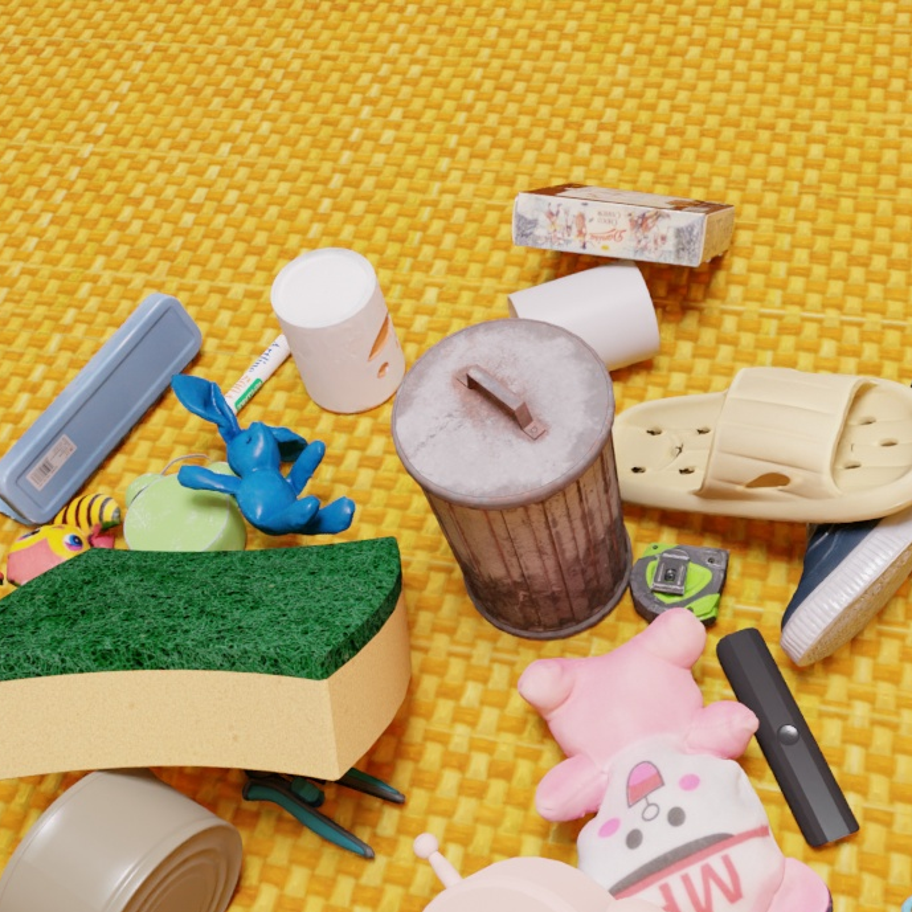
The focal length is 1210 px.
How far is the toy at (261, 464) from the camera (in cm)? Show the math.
Edges: (173, 378), (349, 526)
True size ~ 16.4 cm
Apparent size = sqrt((349 - 173)**2 + (526 - 378)**2) = 230 px
Depth = focal length * true size / apparent size = 1210 * 16.4 / 230 = 86.3 cm
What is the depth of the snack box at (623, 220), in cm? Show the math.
Edges: (513, 209), (732, 237)
True size ~ 17.4 cm
Apparent size = sqrt((732 - 513)**2 + (237 - 209)**2) = 221 px
Depth = focal length * true size / apparent size = 1210 * 17.4 / 221 = 95.3 cm
